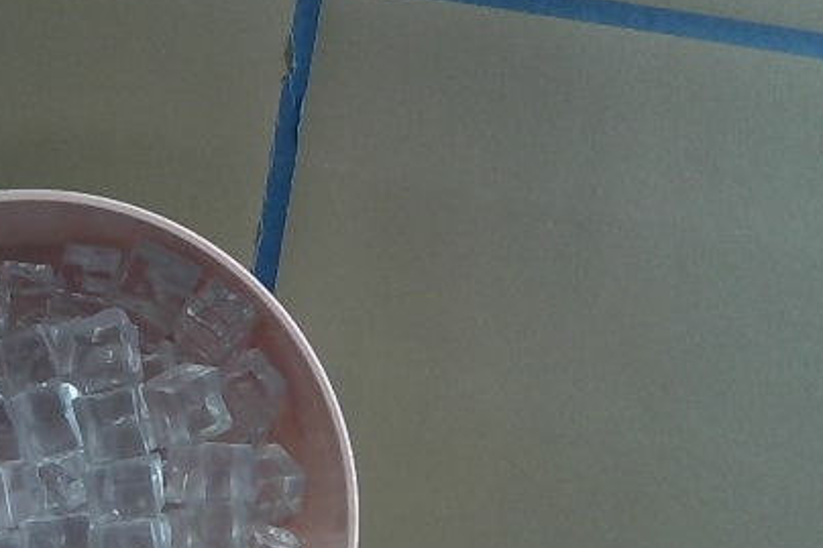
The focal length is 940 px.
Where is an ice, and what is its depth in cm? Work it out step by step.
Position in the image: (186, 402)
Edges: (178, 365), (195, 441)
Apparent size = √((195 − 178)² + (441 − 365)²) = 78 px
Physical size ≈ 2.7 cm
Depth = focal length × physical size ÷ apparent size = 940 × 2.7 ÷ 78 = 32.5 cm
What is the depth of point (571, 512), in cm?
38.6
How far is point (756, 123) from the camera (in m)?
0.384
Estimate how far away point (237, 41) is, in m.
0.386
